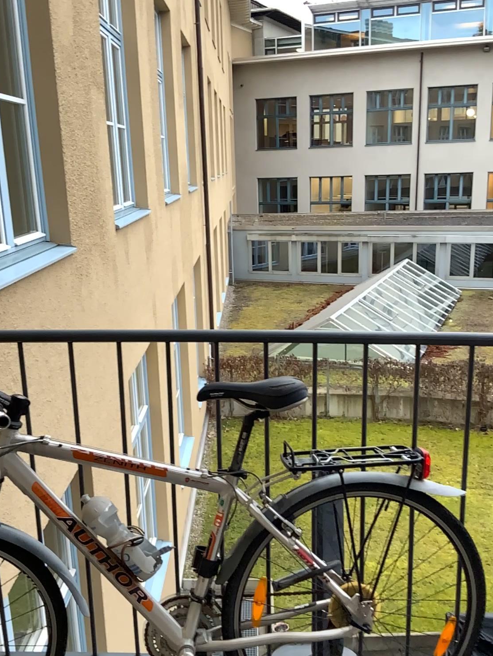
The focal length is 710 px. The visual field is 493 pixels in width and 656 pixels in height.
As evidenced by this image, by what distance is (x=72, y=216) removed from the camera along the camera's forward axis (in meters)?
4.17

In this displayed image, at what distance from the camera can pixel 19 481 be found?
167 centimetres

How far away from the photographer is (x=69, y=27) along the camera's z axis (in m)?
4.08

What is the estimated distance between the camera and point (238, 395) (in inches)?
66.2

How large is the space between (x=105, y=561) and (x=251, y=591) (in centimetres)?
37

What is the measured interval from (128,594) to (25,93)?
308 centimetres

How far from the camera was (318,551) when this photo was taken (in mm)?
1822

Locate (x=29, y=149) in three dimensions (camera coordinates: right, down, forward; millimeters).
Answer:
(-1193, -978, 3906)

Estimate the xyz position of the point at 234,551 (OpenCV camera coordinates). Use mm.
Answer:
(-28, 549, 1721)

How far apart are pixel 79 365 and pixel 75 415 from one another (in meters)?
0.65

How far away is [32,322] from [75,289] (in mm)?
637

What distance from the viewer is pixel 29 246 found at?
3.70 m

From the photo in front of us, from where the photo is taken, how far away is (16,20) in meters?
3.79

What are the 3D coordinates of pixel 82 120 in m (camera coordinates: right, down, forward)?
(-1.00, -1.26, 4.32)

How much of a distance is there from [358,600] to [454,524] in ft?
1.03

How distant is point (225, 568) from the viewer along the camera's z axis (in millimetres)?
1730

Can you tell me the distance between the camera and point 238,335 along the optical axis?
1709mm
